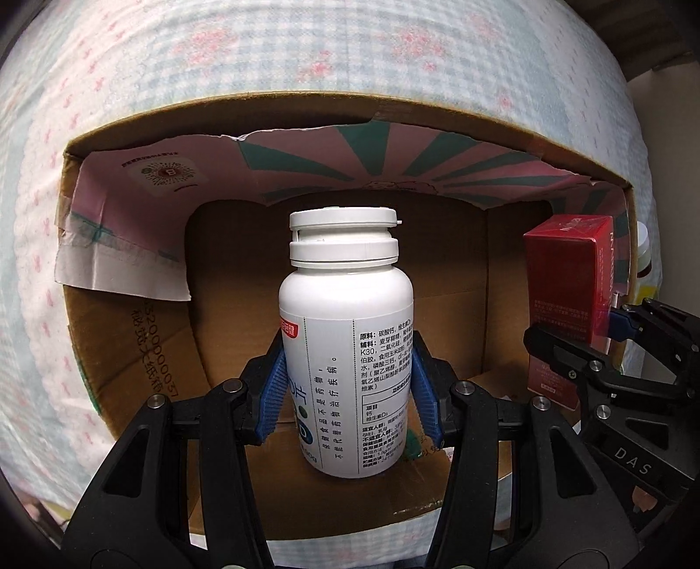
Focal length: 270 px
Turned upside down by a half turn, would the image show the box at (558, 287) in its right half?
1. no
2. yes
1
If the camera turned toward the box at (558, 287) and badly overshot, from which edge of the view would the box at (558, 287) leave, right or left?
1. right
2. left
2
